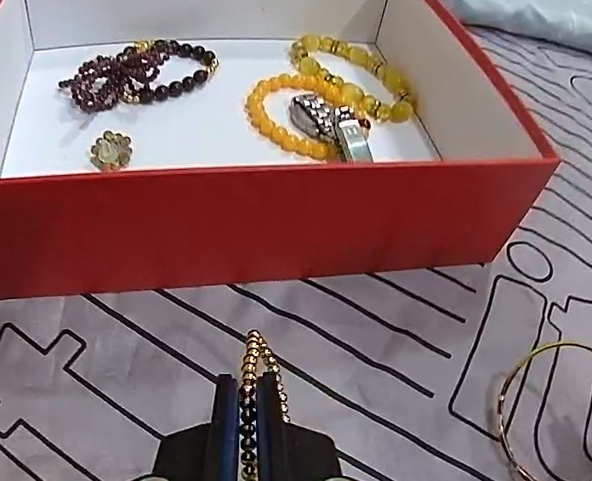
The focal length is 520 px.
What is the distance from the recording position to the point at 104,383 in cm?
16.7

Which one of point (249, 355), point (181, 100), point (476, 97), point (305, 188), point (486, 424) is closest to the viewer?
point (249, 355)

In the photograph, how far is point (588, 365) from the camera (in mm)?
206

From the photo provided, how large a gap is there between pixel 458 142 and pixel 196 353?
163 millimetres

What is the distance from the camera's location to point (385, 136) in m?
0.27

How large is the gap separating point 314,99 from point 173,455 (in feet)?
0.71

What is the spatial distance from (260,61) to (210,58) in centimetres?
3.1

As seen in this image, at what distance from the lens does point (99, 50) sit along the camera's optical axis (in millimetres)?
281

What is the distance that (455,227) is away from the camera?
0.20m

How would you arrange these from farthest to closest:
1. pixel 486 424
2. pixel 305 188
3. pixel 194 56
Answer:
pixel 194 56, pixel 486 424, pixel 305 188

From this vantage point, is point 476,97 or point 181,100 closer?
point 476,97

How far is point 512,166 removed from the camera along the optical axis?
17.6 centimetres

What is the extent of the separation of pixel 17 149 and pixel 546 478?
0.28 m

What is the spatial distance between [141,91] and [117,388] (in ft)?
0.51

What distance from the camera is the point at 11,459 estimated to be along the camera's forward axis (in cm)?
14.4

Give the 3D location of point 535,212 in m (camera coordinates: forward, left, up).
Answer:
(0.257, -0.127, 0.015)

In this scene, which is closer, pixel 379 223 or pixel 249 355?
pixel 249 355

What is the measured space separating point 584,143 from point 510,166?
0.18 meters

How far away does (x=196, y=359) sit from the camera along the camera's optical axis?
7.06 inches

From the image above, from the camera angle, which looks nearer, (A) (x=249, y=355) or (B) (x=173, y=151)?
(A) (x=249, y=355)

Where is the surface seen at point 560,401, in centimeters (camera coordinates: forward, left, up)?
(19.4, -11.3, -6.6)

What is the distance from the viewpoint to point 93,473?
5.82 inches

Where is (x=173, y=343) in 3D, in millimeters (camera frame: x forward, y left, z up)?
(181, 43, -37)
